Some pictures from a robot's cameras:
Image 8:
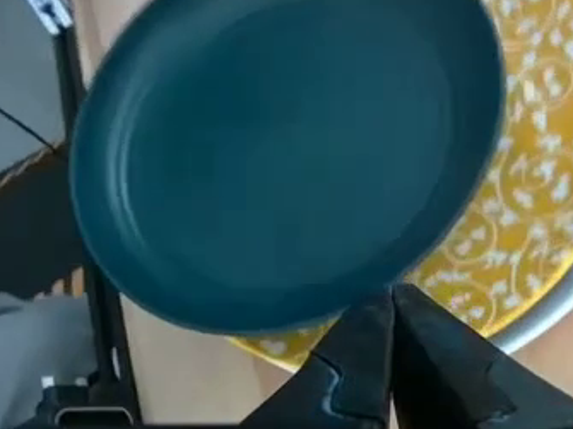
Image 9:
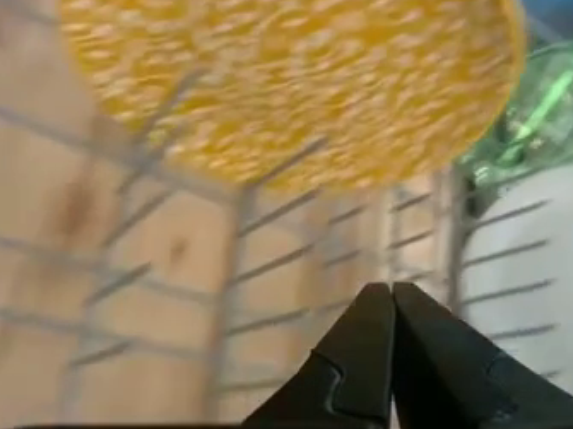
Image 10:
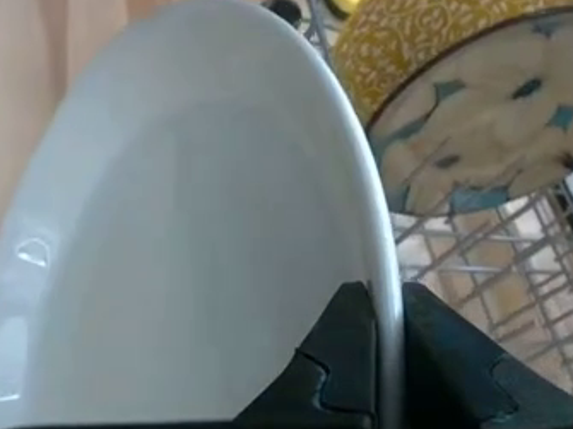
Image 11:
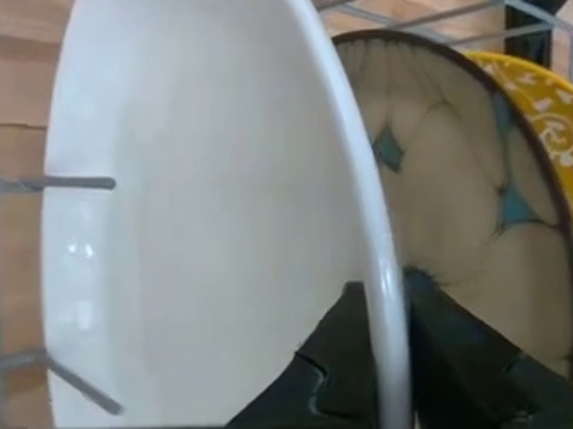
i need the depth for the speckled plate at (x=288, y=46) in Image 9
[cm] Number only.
27.4
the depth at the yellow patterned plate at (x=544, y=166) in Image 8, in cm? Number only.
21.0
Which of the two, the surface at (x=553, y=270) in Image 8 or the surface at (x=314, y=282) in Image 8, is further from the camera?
surface at (x=314, y=282) in Image 8
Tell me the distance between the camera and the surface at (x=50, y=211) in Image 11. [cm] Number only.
23.5
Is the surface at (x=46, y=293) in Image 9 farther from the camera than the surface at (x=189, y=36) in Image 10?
Yes.
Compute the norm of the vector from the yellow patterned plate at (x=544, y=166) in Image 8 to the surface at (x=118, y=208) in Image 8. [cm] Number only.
18.8
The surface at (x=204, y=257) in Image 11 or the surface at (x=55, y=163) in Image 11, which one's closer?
surface at (x=204, y=257) in Image 11
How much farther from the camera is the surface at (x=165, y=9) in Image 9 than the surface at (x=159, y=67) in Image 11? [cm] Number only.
7.3
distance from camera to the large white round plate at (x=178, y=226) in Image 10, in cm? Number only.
16.7
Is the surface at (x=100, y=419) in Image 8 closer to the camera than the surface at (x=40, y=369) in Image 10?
No.
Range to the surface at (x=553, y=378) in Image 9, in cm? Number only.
36.7
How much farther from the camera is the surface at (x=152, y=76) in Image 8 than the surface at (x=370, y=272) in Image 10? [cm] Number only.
19.5
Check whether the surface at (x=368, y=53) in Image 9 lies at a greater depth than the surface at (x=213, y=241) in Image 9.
No.
